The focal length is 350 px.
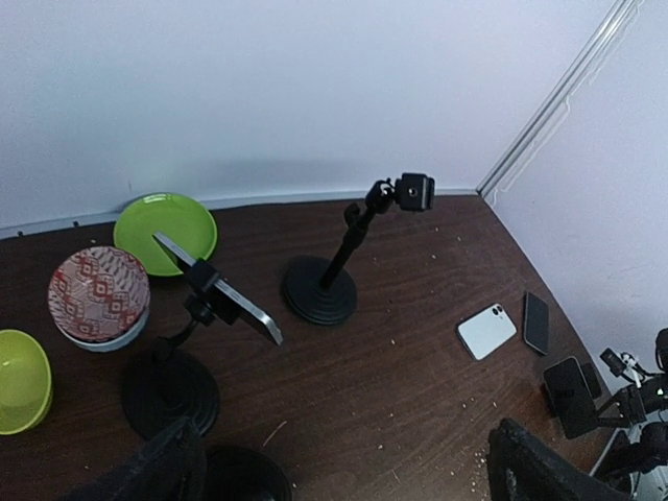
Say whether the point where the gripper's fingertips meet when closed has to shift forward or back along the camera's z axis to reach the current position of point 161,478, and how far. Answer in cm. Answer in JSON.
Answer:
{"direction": "back", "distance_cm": 2.6}

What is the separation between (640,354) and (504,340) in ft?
1.426

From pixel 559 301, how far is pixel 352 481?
0.743 metres

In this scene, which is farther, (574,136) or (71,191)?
(574,136)

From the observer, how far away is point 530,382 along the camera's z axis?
56.2 cm

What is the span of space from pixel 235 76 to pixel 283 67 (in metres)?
0.066

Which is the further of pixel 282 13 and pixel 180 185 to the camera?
pixel 180 185

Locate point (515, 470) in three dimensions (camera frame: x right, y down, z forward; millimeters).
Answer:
(45, 55, 74)

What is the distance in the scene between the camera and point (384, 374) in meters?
0.470

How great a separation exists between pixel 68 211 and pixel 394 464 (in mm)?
589

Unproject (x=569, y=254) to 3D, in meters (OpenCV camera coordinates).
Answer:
(0.581, -0.019, 0.778)

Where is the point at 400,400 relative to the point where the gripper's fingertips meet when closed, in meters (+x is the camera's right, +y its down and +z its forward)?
(0.077, 0.138, 0.360)

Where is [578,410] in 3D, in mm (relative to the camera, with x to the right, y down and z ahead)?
(417, 264, 489)

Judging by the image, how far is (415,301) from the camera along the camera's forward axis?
1.894ft

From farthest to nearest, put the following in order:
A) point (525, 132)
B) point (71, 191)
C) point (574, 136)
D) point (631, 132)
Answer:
1. point (525, 132)
2. point (574, 136)
3. point (631, 132)
4. point (71, 191)

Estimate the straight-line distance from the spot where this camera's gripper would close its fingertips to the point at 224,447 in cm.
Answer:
30.9

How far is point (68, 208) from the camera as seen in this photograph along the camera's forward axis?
16.37 inches

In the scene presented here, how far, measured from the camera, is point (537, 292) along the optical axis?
2.427ft

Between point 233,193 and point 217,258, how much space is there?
0.465 feet

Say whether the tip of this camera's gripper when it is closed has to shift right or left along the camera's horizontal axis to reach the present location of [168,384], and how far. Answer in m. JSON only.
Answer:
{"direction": "left", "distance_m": 0.192}

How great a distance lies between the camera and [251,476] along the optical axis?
0.314 meters

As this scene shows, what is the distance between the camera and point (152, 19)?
0.286 meters

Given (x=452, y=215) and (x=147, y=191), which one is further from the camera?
(x=452, y=215)

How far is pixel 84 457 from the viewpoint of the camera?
261mm

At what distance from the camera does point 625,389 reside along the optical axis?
41.3 centimetres

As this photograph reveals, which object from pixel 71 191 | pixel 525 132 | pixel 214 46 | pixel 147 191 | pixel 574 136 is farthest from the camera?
pixel 525 132

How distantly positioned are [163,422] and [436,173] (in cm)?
74.4
